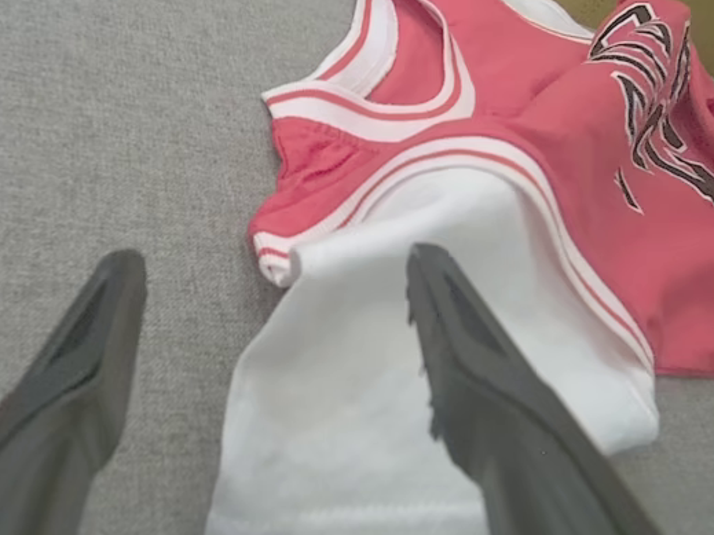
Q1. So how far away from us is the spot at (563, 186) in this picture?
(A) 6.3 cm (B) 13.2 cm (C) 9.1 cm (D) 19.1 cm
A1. (D) 19.1 cm

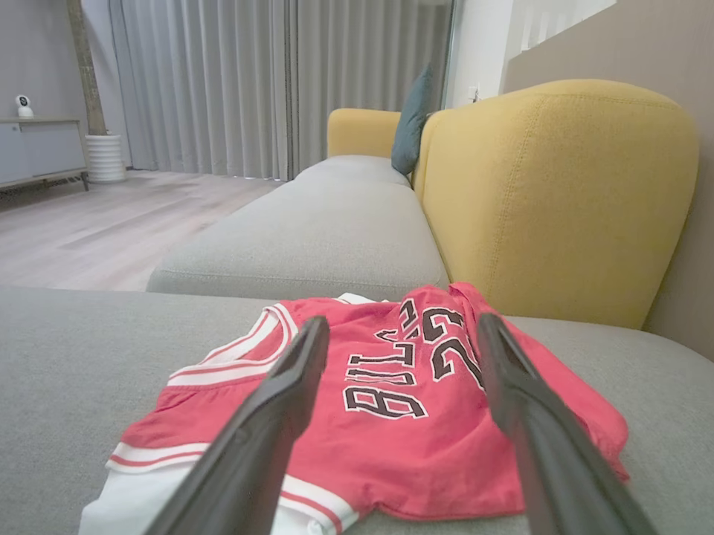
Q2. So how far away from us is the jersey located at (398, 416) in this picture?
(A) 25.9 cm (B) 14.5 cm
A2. (A) 25.9 cm

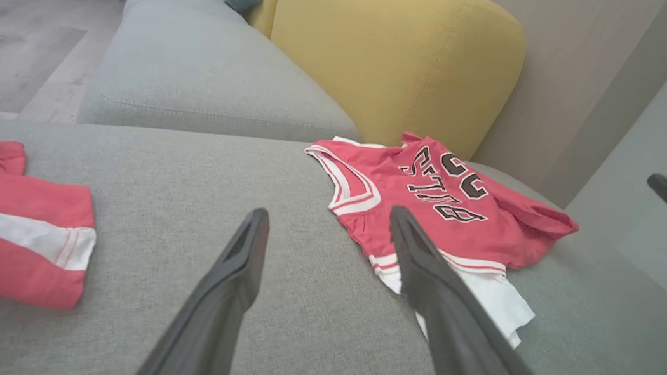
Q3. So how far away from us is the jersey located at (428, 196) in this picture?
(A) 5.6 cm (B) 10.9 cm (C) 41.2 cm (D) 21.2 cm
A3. (C) 41.2 cm

